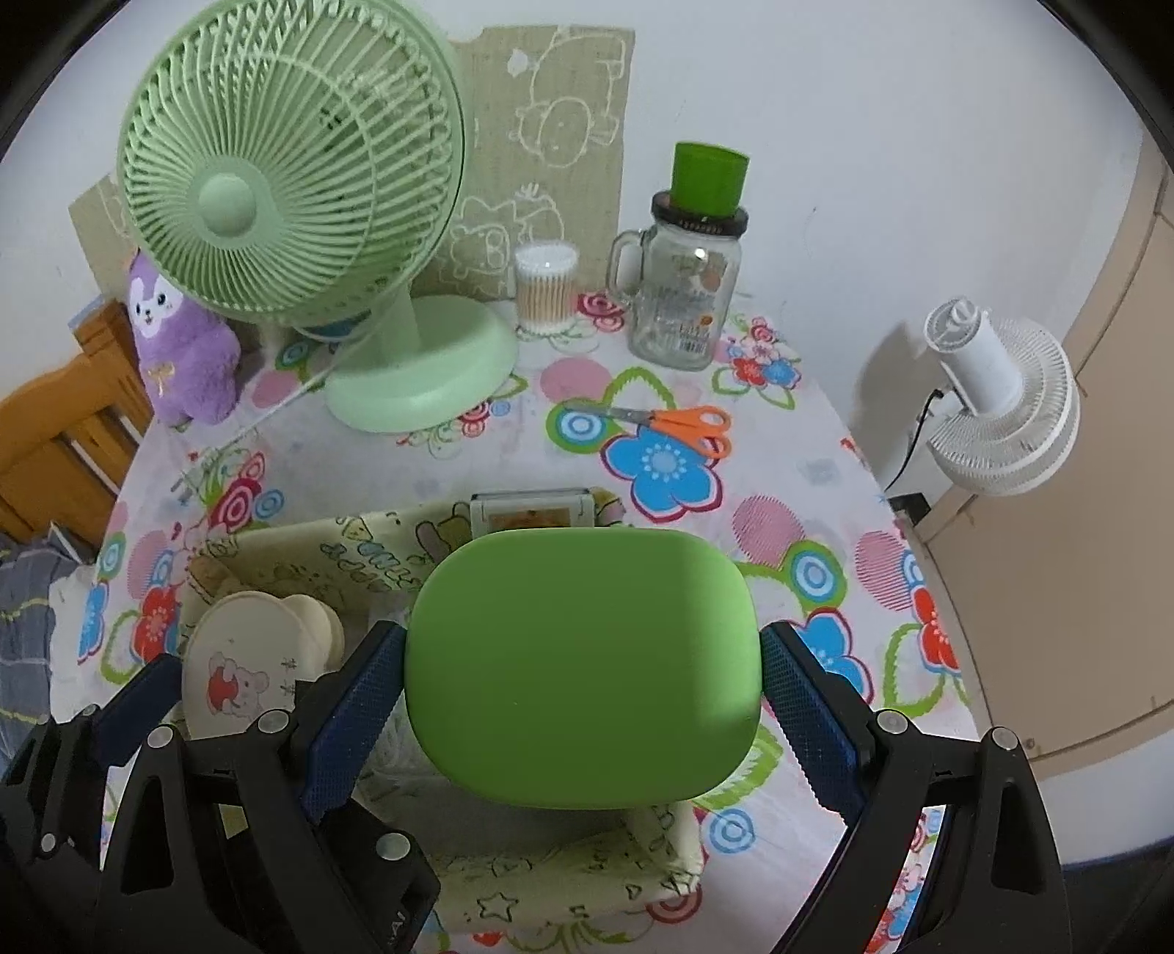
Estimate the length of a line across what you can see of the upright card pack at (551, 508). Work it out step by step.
True size ≈ 4.4 cm
Endpoints: (470, 517), (596, 504)
Apparent size = √((596 − 470)² + (517 − 504)²) = 127 px
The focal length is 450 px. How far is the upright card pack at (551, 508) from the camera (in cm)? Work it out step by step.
Depth = focal length × true size / apparent size = 450 × 4.4 / 127 = 15.6 cm
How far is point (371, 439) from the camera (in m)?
0.315
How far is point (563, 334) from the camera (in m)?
0.390
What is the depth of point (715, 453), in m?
0.314
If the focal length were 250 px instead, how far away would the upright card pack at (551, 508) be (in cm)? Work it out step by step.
Depth = focal length × true size / apparent size = 250 × 4.4 / 127 = 8.7 cm
